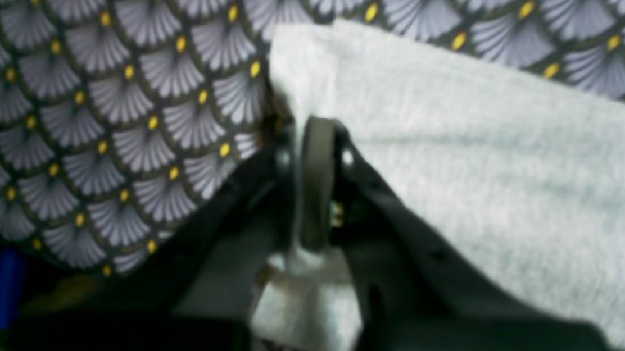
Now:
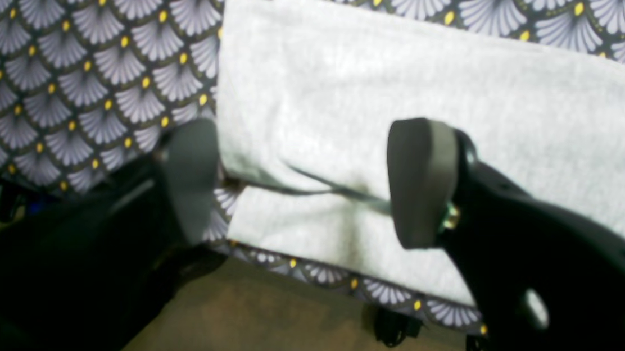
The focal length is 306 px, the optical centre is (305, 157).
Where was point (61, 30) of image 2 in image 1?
[49, 51]
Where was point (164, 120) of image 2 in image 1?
[174, 171]
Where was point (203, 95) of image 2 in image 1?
[225, 145]
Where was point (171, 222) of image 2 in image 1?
on the gripper
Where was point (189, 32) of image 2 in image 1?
[213, 66]
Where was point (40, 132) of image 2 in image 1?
[14, 176]
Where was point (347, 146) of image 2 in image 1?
hidden
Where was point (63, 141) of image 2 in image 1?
[41, 188]
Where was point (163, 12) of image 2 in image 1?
[182, 39]
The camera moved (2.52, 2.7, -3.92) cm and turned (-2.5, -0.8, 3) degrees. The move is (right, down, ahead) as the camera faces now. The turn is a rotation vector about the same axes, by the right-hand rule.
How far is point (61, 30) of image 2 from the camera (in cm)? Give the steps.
In image 1: (49, 51)
Lens distortion: small
Corrected for the turn = (49, 51) rotated by (2.5, 0.8, -3) degrees = (47, 51)
Parallax in y = 51 − 30 = 21 px
Pixels from centre = 51 − 157 = -106 px
Depth = (focal length × move down − pixels from centre × move ahead) ÷ parallax = (306 × 2.7 − (-106) × (-3.92)) ÷ 21 = (826.2 − 415.52) ÷ 21 = 410.68 ÷ 21 = 19.6 cm
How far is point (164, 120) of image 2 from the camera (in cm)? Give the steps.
In image 1: (174, 171)
Lens distortion: small
Corrected for the turn = (174, 171) rotated by (2.5, 0.8, -3) degrees = (180, 164)
Parallax in y = 164 − 120 = 44 px
Pixels from centre = 164 − 157 = 7 px
Depth = (focal length × move down − pixels from centre × move ahead) ÷ parallax = (306 × 2.7 − 7 × (-3.92)) ÷ 44 = (826.2 − (-27.44)) ÷ 44 = 853.64 ÷ 44 = 19.4 cm
